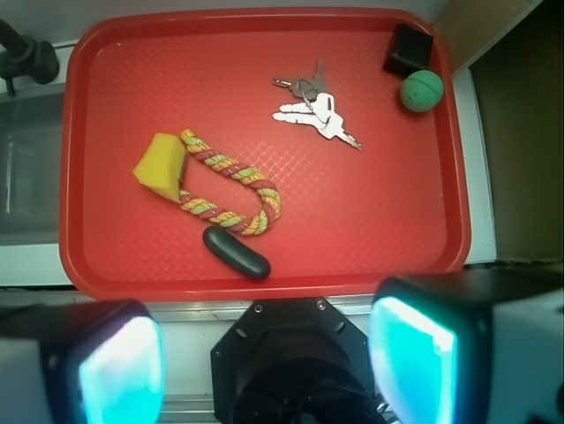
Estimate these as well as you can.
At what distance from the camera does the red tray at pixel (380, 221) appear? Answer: approximately 29.3 centimeters
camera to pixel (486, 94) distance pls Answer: approximately 29.3 centimeters
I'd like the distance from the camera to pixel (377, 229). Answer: approximately 29.2 centimeters
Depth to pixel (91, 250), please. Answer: approximately 28.8 centimeters
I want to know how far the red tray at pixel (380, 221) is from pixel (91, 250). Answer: approximately 29.4 centimeters
